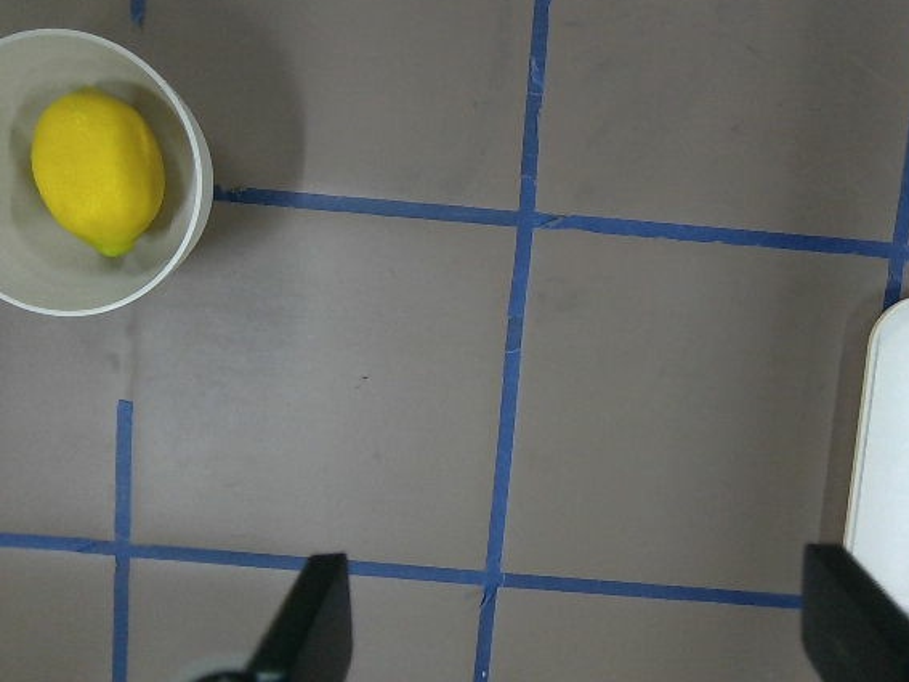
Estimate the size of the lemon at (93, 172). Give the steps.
True span ≈ 7.5 cm
Edge pixels: (59, 222), (136, 111)
Span in the image = sqrt((136 - 59)^2 + (222 - 111)^2) = 135 px
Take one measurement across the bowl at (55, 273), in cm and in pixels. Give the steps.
True span ≈ 14.4 cm
Edge pixels: (106, 40), (106, 310)
Span in the image = 310 - 40 = 270 px
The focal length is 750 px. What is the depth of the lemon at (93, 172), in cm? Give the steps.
Depth = focal length * true span / span in the image = 750 * 7.5 / 135 = 41.7 cm
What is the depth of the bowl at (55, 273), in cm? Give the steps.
Depth = focal length * true span / span in the image = 750 * 14.4 / 270 = 40.0 cm
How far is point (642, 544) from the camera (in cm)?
49.8
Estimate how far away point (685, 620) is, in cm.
50.5
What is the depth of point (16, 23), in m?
0.453
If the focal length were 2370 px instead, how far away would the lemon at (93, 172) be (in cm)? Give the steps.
Depth = focal length * true span / span in the image = 2370 * 7.5 / 135 = 131.7 cm
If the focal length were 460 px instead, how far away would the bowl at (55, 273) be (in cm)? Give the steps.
Depth = focal length * true span / span in the image = 460 * 14.4 / 270 = 24.5 cm
